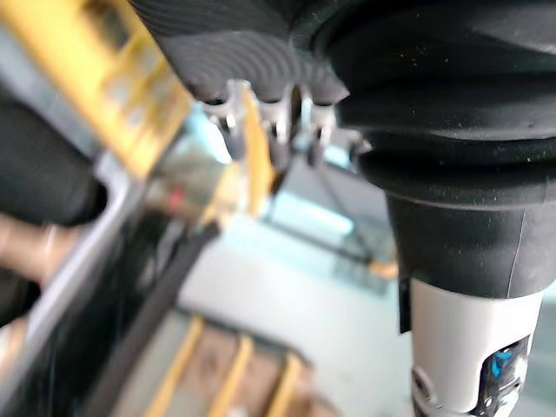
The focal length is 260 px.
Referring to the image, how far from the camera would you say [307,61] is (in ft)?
0.282

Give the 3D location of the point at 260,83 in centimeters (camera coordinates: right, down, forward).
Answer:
(-1.0, -5.1, 10.2)

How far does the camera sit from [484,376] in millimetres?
97

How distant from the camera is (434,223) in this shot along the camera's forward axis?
0.232 ft

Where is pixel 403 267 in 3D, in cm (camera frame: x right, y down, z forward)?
(4.1, 1.7, 9.1)

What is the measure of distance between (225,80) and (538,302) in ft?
0.403

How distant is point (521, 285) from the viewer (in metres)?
0.067

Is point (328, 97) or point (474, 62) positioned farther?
point (328, 97)

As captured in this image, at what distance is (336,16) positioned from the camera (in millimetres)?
63

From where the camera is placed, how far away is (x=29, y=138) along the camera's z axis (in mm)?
284

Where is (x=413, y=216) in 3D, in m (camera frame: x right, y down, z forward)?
(0.036, 0.000, 0.074)

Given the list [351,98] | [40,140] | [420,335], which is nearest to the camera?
[351,98]

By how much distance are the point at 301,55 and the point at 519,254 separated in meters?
0.081

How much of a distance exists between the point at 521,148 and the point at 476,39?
0.093 feet

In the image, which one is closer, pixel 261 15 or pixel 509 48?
pixel 509 48

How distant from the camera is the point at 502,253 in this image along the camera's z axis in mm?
65

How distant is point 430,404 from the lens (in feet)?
0.399

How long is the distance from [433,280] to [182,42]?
0.106 meters

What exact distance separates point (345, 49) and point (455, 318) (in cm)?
8.2

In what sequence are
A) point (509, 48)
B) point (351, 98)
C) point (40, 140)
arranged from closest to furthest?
point (509, 48) → point (351, 98) → point (40, 140)

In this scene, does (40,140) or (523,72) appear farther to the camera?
(40,140)

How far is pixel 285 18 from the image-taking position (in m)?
0.070
